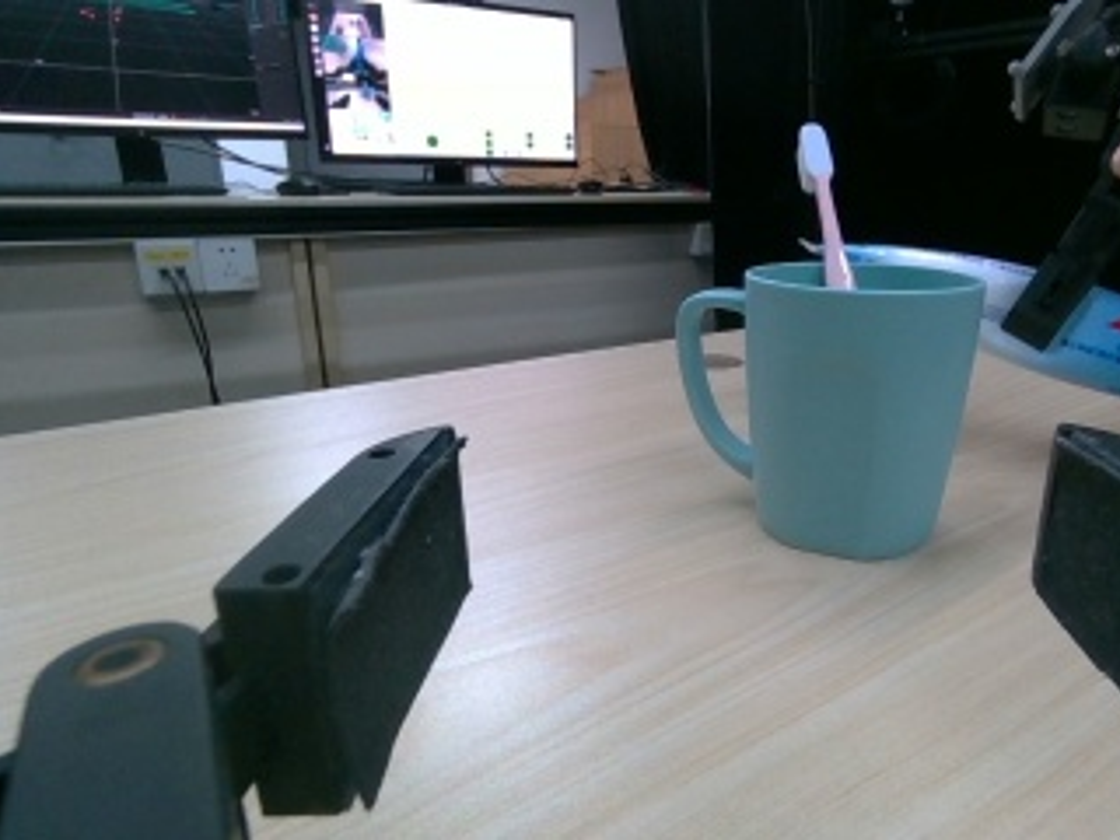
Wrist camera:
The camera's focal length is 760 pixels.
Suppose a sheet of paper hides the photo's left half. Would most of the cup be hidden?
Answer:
no
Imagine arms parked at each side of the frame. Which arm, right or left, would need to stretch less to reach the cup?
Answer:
right
